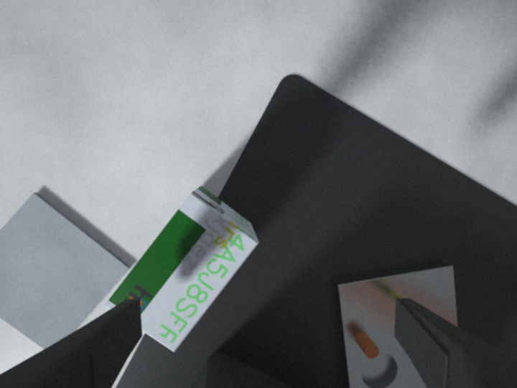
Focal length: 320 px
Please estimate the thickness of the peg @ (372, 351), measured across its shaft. Around 0.9 centimeters
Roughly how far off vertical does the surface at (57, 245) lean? Around 90 deg
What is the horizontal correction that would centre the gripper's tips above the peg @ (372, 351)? Around 8.9 centimeters
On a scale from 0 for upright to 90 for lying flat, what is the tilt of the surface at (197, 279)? Around 90 deg
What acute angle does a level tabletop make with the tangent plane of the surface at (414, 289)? Around 0 deg
